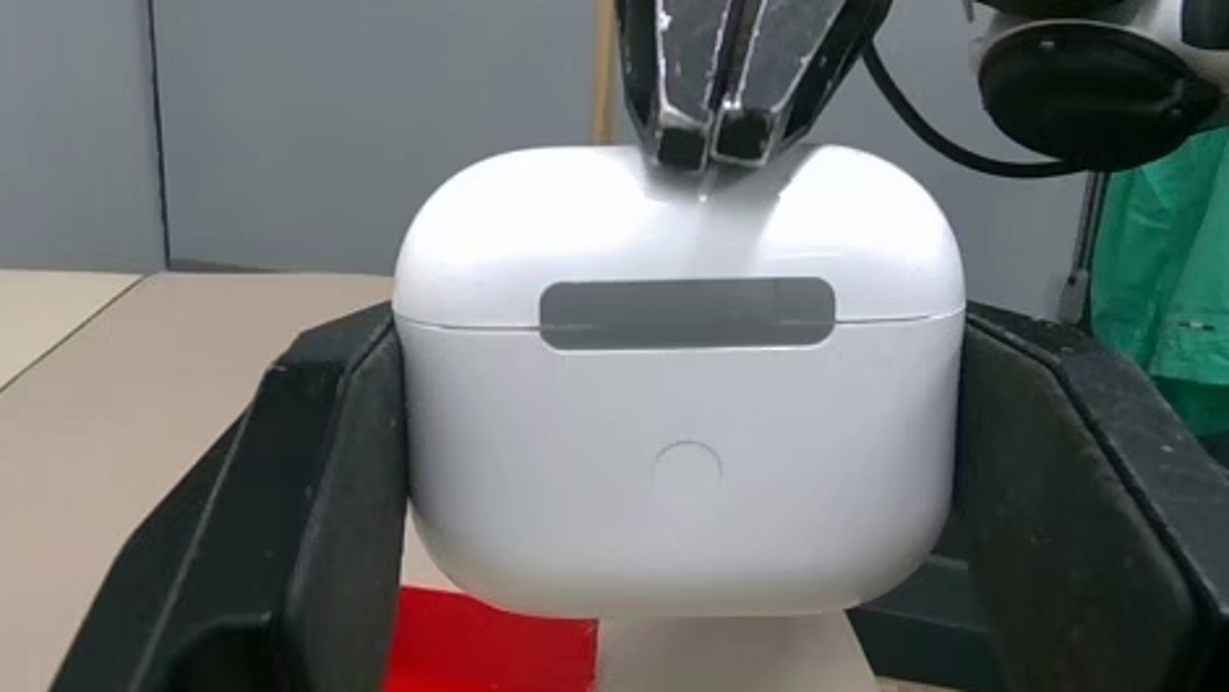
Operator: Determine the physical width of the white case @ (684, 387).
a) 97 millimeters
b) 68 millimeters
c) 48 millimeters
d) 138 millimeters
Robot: c
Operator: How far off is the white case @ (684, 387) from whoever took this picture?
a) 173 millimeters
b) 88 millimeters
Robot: b
